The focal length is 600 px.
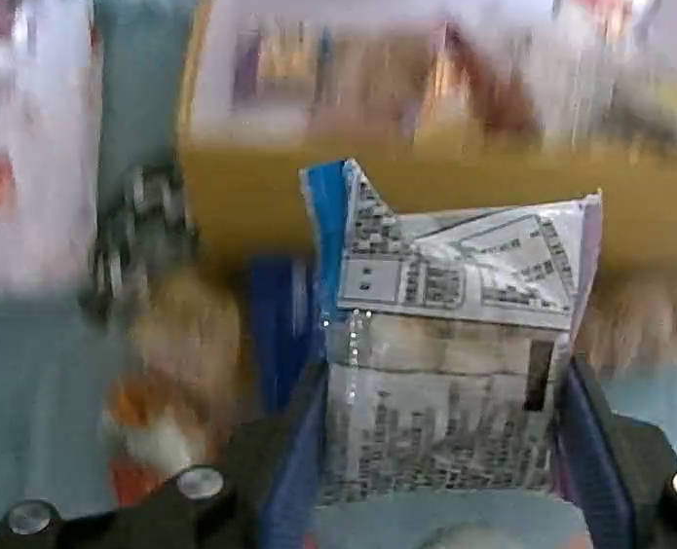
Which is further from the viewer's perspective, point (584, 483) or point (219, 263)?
point (219, 263)

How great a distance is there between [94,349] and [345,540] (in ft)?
0.51

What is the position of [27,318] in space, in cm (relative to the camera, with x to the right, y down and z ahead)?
(-17.3, 2.7, 29.9)

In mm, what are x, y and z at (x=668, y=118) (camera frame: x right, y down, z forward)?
(192, -91, 305)

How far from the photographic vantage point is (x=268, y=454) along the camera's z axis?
91 mm

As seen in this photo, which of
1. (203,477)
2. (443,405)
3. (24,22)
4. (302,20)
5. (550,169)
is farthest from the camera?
(302,20)

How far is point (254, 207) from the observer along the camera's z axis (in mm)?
252

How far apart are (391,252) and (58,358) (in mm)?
245

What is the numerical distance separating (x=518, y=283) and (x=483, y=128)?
0.20 metres

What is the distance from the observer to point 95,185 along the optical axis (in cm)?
31.5

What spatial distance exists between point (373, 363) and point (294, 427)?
0.02 meters

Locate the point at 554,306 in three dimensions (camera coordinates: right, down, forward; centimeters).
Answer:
(4.1, 0.6, 11.0)

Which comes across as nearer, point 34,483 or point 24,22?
point 34,483

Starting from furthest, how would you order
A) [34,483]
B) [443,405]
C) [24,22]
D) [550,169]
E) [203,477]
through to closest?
[24,22] → [34,483] → [550,169] → [443,405] → [203,477]

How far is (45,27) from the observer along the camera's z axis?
0.31m

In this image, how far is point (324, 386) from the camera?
111 mm

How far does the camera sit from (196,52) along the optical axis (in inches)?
9.44

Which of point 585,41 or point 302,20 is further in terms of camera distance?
point 302,20

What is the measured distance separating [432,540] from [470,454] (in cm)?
17.9

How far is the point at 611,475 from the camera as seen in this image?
3.13 inches

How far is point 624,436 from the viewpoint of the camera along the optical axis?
0.09m

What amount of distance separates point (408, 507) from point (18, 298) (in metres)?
0.23

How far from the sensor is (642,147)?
29.7 centimetres
